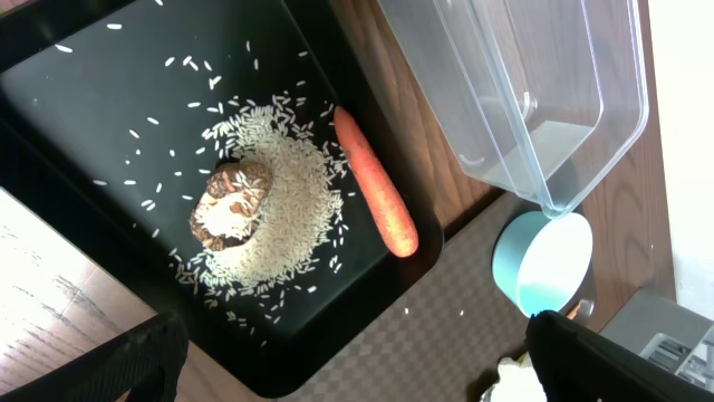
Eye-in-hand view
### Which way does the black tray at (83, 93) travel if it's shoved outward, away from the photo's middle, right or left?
left

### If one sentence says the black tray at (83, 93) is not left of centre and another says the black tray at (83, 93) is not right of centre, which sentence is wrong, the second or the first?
the first

